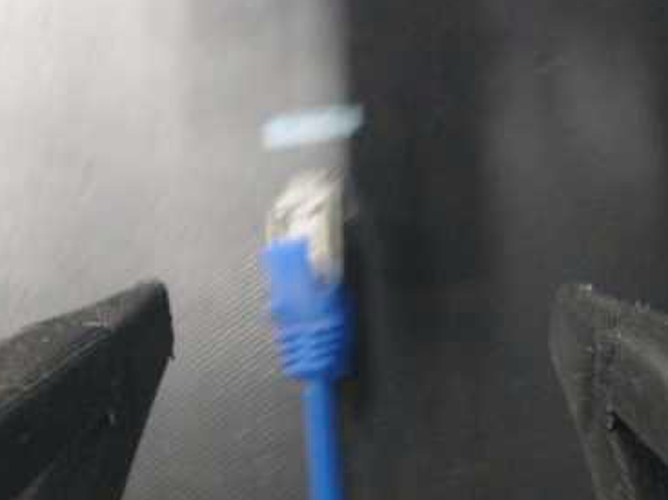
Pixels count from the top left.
> Which lies at the greater depth: the spot at (392, 191) or the spot at (110, 328)?
spot at (392, 191)
> what is distance of the spot at (543, 217) to the camera
Answer in cm. Just the number.
21.7
> Distance of the spot at (426, 259) from the lens, in cm? Just the number.
21.7
> From this vantage point, how far off is the spot at (375, 455), in cm? Just the number.
20.4
> How far does the spot at (596, 137) lie from the point of view of this shot, in cm? Just the number.
22.2
> Check whether the distance from the camera to the spot at (170, 57) is below 14 centimeters. True or false?
false
> Say how far the spot at (170, 57) is from the spot at (596, 137). Answer in cm. Just the number.
8.7
> Between the spot at (375, 455) and the spot at (110, 328), what's the distance, in cm? Just the number.
8.0
